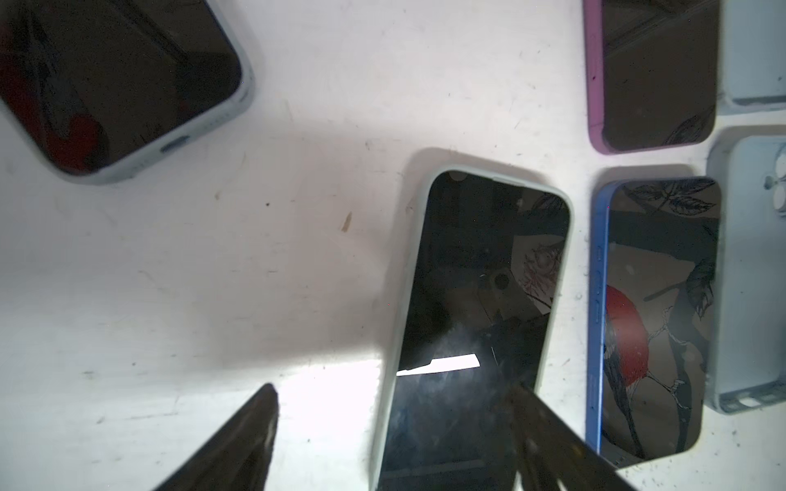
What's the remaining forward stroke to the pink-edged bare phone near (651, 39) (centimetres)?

About 9.6 cm

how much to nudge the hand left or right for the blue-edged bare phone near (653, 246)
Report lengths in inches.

Right 5.3 in

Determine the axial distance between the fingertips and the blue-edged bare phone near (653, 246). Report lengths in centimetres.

About 6.2 cm

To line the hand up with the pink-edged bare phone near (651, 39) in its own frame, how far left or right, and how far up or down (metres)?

Right 0.124 m, up 0.109 m

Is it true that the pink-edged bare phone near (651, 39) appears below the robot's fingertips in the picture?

No

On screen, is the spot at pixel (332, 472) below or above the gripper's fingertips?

Below

